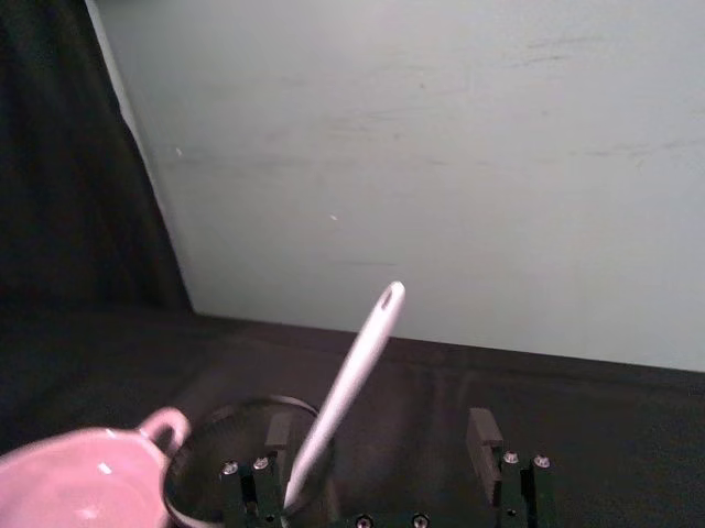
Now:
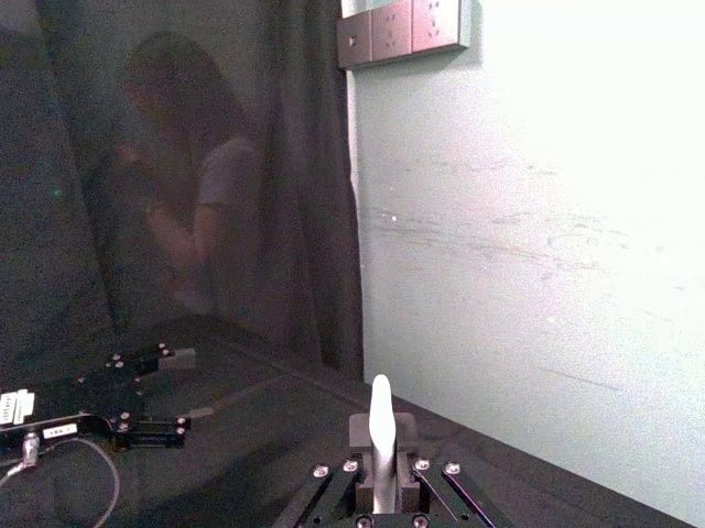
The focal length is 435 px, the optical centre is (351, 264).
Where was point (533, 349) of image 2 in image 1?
[327, 247]
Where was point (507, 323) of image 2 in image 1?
[301, 230]
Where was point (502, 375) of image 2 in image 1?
[310, 277]
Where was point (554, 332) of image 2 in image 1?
[338, 228]
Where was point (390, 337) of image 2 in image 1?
[209, 269]
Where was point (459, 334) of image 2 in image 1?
[266, 250]
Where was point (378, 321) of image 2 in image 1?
[194, 257]
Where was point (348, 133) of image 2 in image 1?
[106, 68]
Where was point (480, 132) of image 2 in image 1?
[232, 50]
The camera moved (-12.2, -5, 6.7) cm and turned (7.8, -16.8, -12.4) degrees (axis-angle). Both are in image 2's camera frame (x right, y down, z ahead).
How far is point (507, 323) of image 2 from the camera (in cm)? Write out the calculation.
Match in image 1: (301, 230)
Lens distortion: small
With the camera's turn undone = (301, 230) rotated by (-7.8, 16.8, 12.4) degrees = (431, 293)
Shift in x = 431 - 507 = -76 px
Pixels from centre = 431 - 351 = 80 px
Depth = (focal length * move right - pixels from centre * move ahead) / shift = (435 * (-12.2) - 80 * 6.7) / (-76) = (-5307 - 536) / (-76) = -5843 / (-76) = 76.9 cm
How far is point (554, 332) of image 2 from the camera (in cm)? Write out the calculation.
Match in image 1: (338, 228)
Lens distortion: small
With the camera's turn undone = (338, 228) rotated by (-7.8, 16.8, 12.4) degrees = (469, 299)
Shift in x = 469 - 554 = -85 px
Pixels from centre = 469 - 351 = 118 px
Depth = (focal length * move right - pixels from centre * move ahead) / shift = (435 * (-12.2) - 118 * 6.7) / (-85) = (-5307 - 790.6) / (-85) = -6097.6 / (-85) = 71.7 cm
